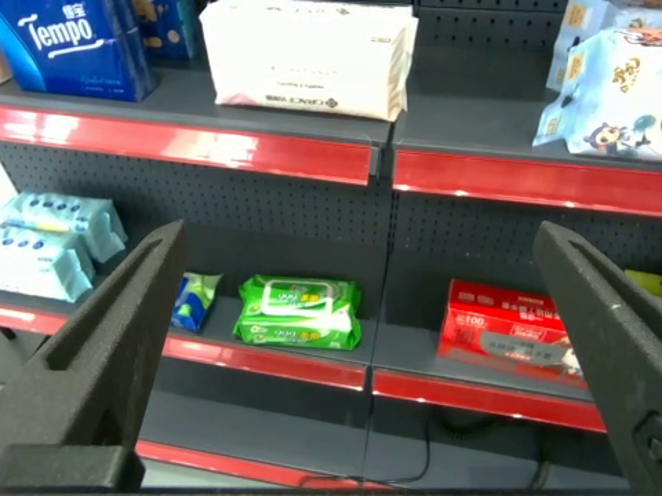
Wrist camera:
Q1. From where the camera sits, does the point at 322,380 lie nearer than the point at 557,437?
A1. yes

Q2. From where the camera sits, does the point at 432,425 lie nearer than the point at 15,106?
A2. no

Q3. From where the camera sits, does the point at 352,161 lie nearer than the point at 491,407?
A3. yes

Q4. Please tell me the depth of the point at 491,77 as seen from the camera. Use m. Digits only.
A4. 0.560

